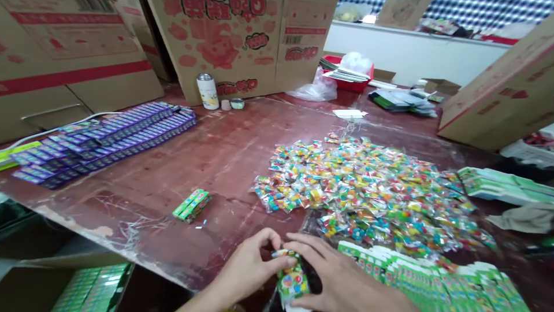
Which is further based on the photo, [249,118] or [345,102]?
[345,102]

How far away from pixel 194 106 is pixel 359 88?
1.054 m

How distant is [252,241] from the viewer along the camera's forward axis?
11.95 inches

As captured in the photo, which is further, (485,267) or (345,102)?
(345,102)

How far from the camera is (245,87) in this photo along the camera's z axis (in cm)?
89.7

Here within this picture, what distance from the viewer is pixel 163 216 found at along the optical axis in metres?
0.459

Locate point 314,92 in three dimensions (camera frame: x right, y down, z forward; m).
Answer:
(0.211, -0.473, 0.979)

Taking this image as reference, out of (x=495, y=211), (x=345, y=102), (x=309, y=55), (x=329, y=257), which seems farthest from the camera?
(x=345, y=102)

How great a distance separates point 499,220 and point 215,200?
0.813 meters

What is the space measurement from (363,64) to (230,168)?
139.6cm

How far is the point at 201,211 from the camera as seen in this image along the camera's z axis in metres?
0.474

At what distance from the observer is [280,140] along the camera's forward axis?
71.3cm

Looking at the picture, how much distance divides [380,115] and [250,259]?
3.409 ft

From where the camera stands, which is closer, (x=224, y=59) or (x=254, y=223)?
(x=254, y=223)

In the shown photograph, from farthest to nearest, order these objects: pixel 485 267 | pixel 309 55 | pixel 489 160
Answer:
pixel 309 55
pixel 489 160
pixel 485 267

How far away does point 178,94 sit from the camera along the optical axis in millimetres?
1018

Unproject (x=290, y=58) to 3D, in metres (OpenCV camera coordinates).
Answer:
(0.069, -0.647, 0.869)

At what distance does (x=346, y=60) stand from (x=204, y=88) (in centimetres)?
107.9

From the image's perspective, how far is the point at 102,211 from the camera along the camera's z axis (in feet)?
1.521

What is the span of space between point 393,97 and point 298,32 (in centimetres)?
70.4

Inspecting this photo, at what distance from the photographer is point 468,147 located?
0.791m

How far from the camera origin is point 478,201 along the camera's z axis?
1.854ft

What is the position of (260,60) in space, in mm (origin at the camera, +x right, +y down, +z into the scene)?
(-73, -596, 821)
